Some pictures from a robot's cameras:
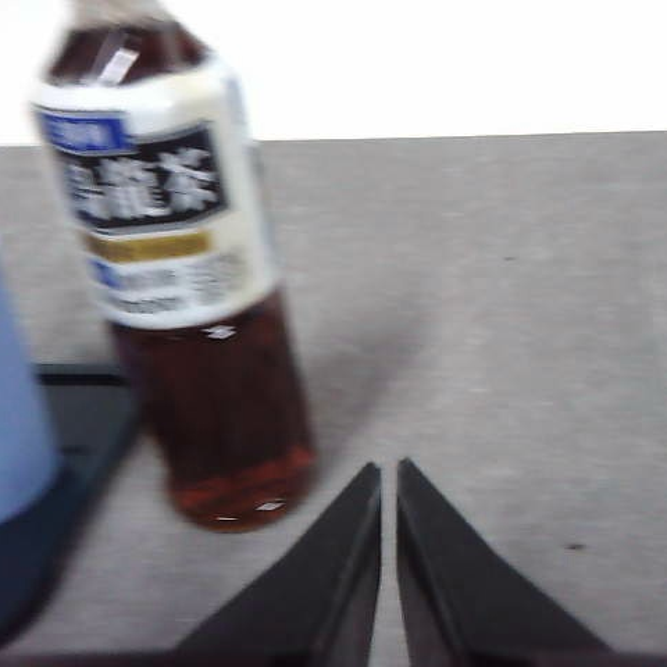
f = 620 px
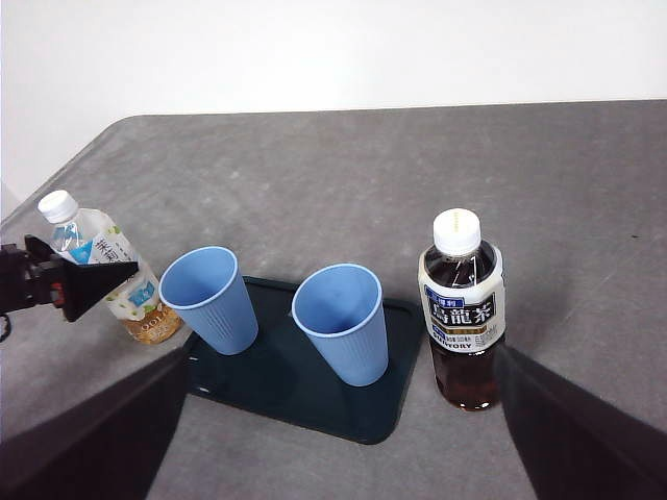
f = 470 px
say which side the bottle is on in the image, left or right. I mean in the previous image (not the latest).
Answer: Left
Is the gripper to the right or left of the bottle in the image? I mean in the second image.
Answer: Left
